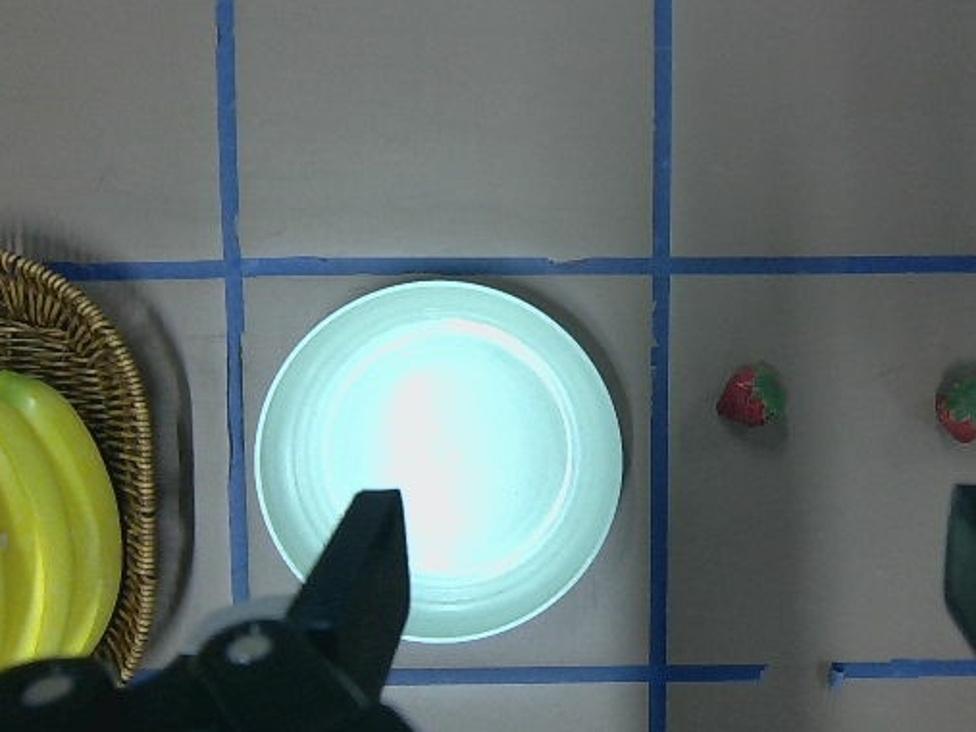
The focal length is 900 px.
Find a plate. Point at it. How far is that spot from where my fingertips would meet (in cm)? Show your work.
Where the fingertips would meet: at (675, 515), depth ≈ 15.9 cm
Plate: at (443, 392), depth ≈ 50.1 cm
Forward = object depth - fingertip depth = 50.1 - 15.9 = 34.2 cm
Right of the fingertips ≈ -10.4 cm
Down from the fingertips ≈ 1.4 cm
Total distance = sqrt(forward^2 + right^2 + down^2) = sqrt(34.2^2 + (-10.4)^2 + 1.4^2) = 35.8 cm
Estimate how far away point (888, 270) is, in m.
0.511
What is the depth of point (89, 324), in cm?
46.8
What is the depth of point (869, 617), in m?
0.525
